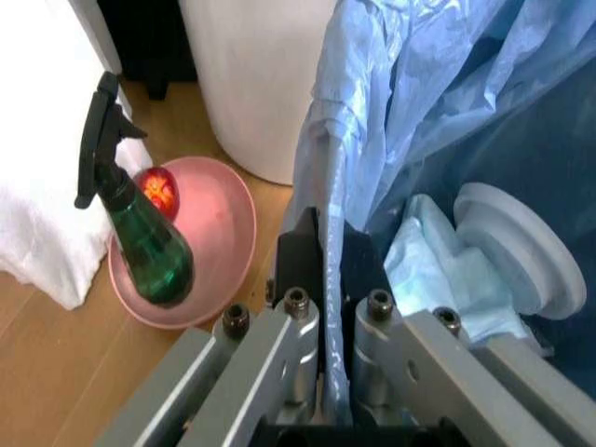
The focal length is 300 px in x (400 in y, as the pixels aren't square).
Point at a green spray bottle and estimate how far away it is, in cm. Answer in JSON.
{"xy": [155, 251], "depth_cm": 38.2}
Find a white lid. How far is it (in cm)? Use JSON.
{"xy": [541, 272], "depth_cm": 20.6}
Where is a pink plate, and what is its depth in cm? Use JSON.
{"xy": [216, 219], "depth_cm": 50.7}
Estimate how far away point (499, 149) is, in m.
0.217
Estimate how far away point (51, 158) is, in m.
0.374
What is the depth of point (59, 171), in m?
0.386
